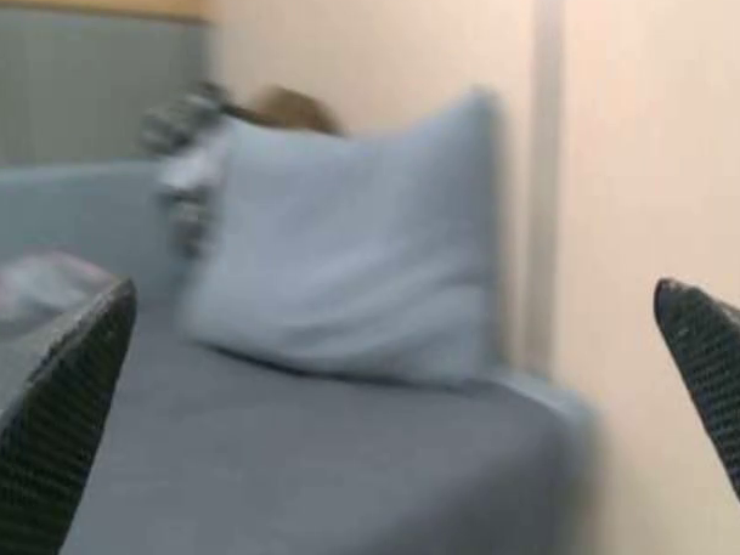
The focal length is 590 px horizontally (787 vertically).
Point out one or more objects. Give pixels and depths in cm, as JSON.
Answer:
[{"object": "blue pillow", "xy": [344, 245], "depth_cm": 110.3}]

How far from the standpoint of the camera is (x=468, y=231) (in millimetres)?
1066

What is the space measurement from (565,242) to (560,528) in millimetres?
351

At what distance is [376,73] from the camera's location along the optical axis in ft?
4.298

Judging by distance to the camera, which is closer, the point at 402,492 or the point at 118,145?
the point at 402,492

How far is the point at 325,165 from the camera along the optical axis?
1168mm

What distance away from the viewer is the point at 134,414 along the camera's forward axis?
2.946 ft

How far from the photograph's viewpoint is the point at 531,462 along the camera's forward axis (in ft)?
2.867

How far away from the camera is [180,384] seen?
100.1cm

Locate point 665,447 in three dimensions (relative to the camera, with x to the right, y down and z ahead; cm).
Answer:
(45.3, 19.7, 92.7)

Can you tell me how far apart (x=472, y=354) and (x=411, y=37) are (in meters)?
0.512

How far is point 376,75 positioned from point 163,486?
0.836 meters

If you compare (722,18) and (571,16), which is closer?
(722,18)

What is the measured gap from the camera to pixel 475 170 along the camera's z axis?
3.519 feet

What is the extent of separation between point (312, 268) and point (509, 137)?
397mm

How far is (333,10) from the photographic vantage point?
4.564 feet

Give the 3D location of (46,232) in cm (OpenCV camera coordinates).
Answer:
(-84.7, -8.8, 150.9)

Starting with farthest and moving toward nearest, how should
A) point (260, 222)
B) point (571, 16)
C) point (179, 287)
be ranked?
point (179, 287)
point (260, 222)
point (571, 16)
